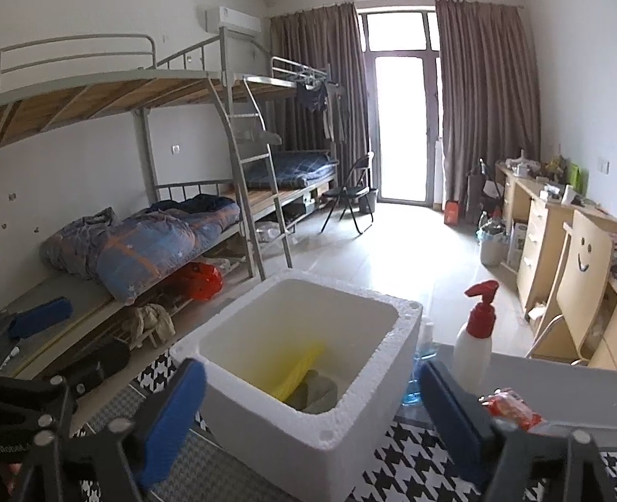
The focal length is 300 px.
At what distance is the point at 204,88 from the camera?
190.8 cm

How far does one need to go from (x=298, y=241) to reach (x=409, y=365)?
8.496 feet

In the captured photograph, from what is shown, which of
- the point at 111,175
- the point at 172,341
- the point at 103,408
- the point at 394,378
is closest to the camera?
the point at 394,378

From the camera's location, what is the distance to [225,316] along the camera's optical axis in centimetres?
28.2

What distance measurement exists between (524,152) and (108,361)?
141.71 inches

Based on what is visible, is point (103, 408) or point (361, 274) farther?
point (361, 274)

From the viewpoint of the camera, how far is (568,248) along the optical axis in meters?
0.960

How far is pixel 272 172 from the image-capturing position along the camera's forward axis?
2.081 m

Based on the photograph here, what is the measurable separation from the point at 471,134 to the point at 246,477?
3645 millimetres

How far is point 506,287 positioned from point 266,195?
2132 millimetres

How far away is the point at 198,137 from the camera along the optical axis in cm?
280.9

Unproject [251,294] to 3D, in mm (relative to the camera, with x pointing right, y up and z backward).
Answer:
(-61, -45, -317)

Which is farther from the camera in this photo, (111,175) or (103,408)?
(111,175)

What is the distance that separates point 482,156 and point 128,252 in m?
3.487

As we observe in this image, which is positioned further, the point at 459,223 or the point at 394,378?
the point at 459,223

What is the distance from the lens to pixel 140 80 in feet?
3.975

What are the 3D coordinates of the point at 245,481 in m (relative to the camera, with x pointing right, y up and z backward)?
(-0.072, -0.251, -0.256)

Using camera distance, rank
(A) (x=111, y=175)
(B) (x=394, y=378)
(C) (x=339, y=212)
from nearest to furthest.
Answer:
(B) (x=394, y=378)
(A) (x=111, y=175)
(C) (x=339, y=212)

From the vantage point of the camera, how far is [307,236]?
9.676 feet

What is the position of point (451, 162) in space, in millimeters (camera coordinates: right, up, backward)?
(1643, 1060, -3134)

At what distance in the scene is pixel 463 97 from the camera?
2.785 meters

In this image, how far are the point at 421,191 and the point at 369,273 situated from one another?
6.393 ft

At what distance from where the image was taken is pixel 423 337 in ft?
0.985
